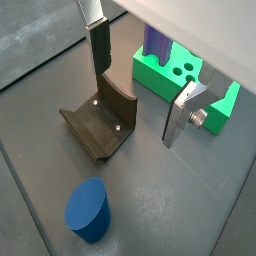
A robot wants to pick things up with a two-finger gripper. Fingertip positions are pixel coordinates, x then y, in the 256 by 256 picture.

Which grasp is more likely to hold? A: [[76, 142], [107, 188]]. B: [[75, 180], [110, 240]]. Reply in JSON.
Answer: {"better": "B", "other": "finger_hits_object"}

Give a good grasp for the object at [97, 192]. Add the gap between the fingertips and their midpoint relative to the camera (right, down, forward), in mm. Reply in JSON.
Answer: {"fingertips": [[57, 229], [120, 192]], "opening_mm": 86, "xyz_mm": [-46, 81, 204]}

